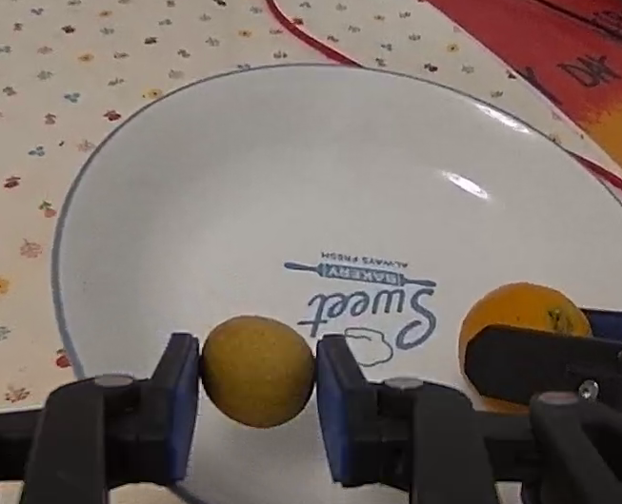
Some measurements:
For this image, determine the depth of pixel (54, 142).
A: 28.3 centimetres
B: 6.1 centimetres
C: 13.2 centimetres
A
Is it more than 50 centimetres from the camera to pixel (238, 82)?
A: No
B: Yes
A
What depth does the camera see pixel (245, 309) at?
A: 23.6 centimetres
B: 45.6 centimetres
A
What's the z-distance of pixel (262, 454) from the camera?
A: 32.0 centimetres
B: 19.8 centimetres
B
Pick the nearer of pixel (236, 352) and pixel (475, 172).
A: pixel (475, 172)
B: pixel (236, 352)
B
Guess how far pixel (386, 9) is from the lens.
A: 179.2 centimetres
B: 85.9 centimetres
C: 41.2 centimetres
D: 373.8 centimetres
C
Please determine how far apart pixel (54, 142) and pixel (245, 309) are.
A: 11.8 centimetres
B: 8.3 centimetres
A
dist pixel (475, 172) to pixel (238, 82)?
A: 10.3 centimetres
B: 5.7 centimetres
A
